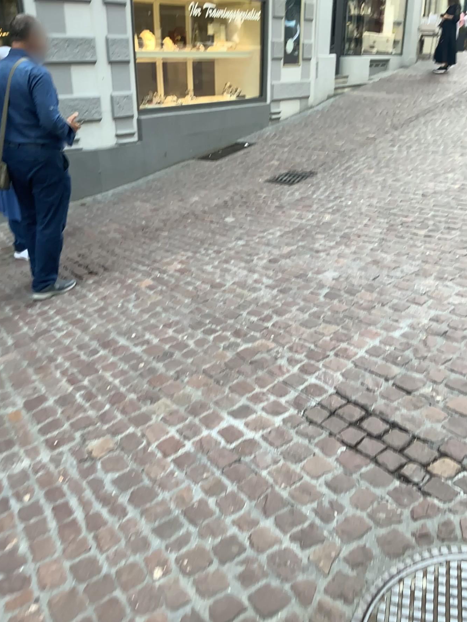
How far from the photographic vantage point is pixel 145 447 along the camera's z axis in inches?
86.5

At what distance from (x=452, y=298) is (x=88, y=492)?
6.95 feet

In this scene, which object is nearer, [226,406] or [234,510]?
[234,510]

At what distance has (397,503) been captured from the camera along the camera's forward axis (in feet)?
5.95

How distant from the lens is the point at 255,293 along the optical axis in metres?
3.41

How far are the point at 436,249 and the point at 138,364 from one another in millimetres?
2177

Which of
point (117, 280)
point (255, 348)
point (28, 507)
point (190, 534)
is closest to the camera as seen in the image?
point (190, 534)

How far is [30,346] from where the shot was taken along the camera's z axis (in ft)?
10.4

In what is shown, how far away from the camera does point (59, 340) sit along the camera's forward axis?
10.5 feet

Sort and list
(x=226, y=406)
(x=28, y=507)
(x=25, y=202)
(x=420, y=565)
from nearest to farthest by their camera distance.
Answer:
(x=420, y=565)
(x=28, y=507)
(x=226, y=406)
(x=25, y=202)

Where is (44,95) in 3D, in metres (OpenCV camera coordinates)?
(-1.12, -1.28, 3.27)

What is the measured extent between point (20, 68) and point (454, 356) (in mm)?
2836

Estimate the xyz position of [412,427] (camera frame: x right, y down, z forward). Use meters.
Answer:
(0.68, 0.44, 2.13)

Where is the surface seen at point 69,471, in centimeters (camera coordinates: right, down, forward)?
(-62, 61, 212)

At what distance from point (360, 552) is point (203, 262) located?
2.68 m

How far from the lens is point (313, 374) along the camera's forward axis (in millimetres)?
2544

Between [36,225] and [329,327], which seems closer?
[329,327]

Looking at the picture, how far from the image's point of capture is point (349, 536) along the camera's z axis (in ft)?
5.61

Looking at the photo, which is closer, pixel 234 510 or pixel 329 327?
pixel 234 510

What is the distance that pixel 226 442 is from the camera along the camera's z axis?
7.13 feet

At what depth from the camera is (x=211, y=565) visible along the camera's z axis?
5.46ft

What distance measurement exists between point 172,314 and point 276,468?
59.0 inches

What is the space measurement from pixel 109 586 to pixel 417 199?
418 centimetres
